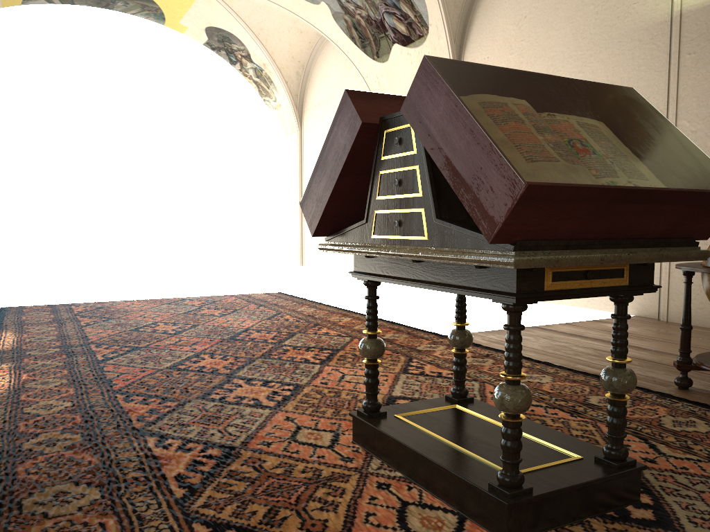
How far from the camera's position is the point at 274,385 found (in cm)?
487

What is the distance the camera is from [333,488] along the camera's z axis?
9.72 feet

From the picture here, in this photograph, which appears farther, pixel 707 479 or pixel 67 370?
pixel 67 370

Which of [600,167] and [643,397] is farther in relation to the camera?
[643,397]

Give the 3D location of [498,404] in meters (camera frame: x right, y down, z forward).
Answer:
(0.58, 0.51, 2.48)

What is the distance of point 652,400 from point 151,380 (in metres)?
3.87

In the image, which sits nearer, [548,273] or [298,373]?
[548,273]

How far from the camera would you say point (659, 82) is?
835cm

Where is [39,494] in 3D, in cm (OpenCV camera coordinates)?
(-149, 102, 290)

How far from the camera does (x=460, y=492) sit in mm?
2708

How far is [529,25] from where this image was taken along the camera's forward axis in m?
10.4

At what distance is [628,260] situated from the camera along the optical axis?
95.4 inches

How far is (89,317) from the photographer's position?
8.44 metres

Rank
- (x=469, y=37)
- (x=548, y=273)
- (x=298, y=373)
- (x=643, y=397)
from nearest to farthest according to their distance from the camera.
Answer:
(x=548, y=273) → (x=643, y=397) → (x=298, y=373) → (x=469, y=37)

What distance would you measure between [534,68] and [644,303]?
4354mm

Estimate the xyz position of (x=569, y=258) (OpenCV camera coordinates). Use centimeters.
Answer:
(79, -7, 226)

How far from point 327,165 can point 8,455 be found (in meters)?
2.37

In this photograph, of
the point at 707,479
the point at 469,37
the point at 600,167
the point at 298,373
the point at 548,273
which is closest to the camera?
the point at 600,167

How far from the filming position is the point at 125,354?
6046 mm

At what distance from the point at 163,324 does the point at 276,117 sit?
44.3 ft

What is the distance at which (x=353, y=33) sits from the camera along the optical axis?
45.9 ft

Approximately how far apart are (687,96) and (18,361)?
833 cm

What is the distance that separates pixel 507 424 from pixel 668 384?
320cm
